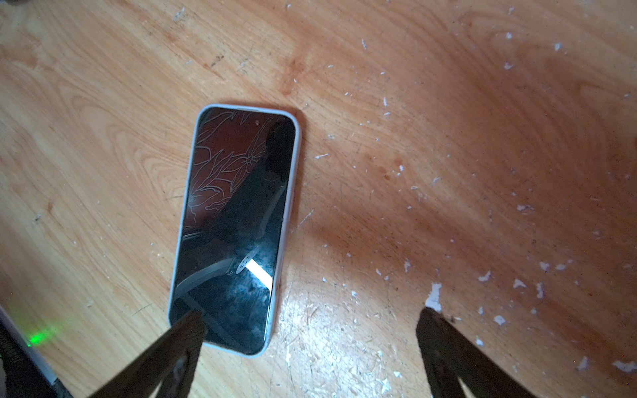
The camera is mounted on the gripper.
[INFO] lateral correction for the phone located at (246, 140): left
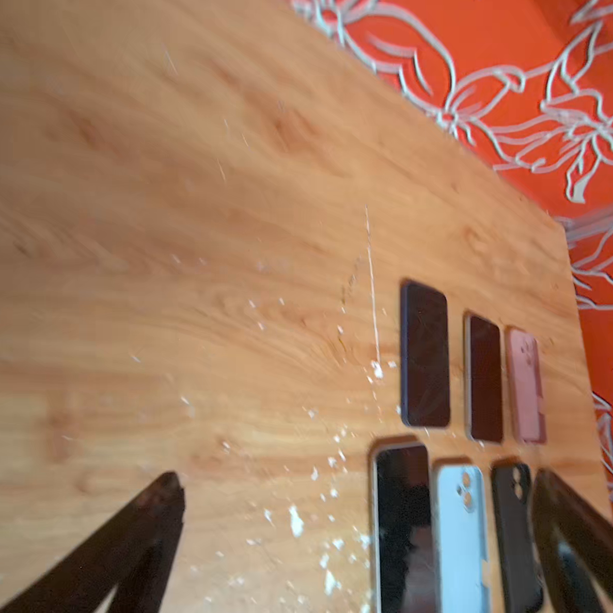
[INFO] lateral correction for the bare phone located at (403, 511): right
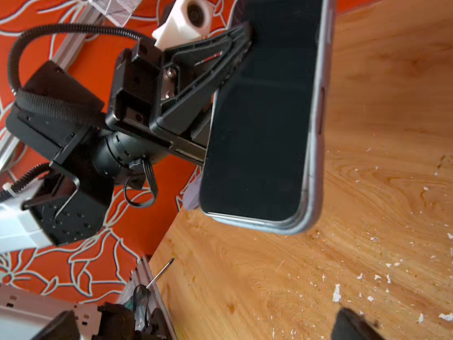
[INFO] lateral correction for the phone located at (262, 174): right
